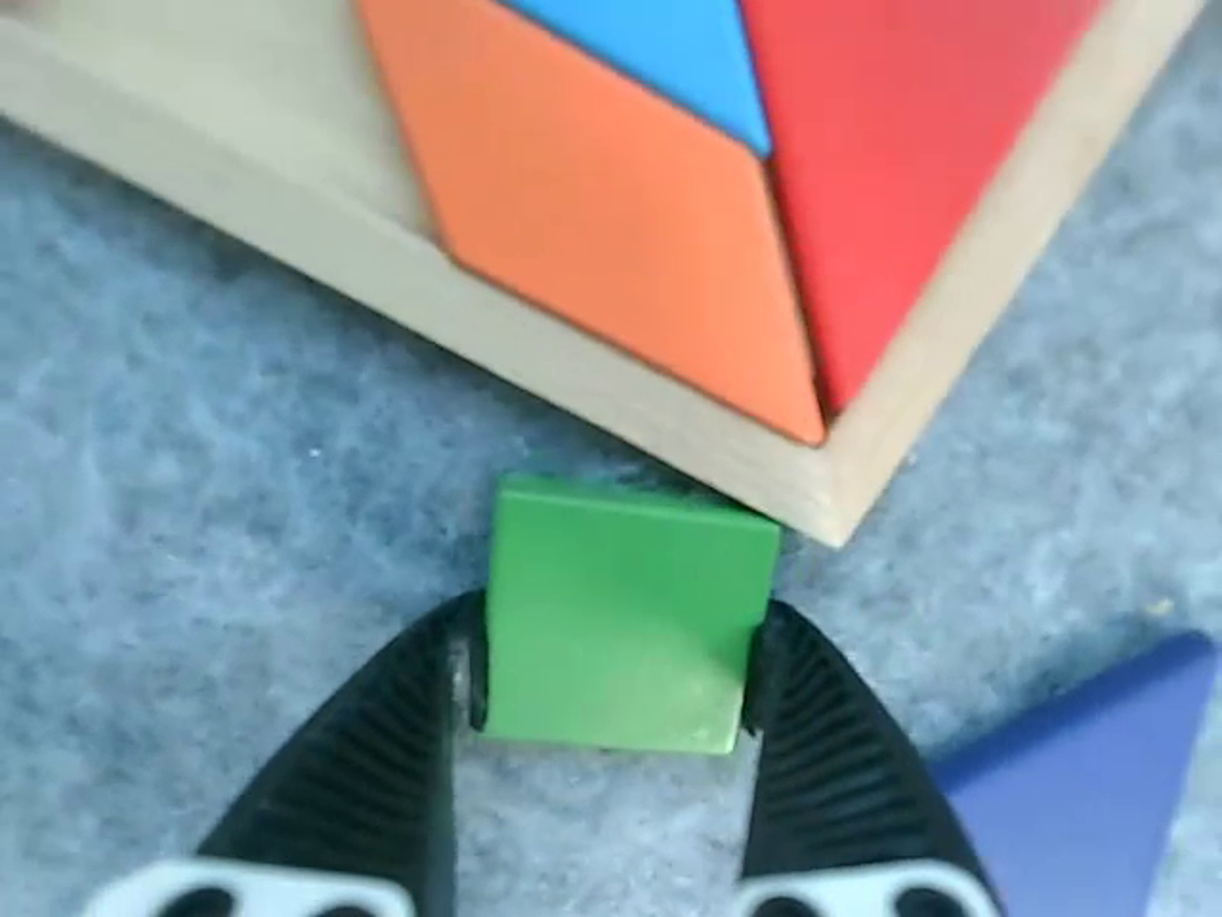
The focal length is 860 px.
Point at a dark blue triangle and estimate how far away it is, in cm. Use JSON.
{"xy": [1079, 784], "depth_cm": 11.7}
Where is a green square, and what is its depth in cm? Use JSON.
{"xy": [629, 612], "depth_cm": 10.6}
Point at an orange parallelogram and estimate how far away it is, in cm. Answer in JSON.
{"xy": [611, 213], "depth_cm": 9.3}
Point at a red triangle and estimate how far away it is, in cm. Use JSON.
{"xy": [898, 134], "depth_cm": 9.1}
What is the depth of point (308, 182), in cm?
9.3
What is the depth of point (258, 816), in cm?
7.9
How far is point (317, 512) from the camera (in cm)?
11.2
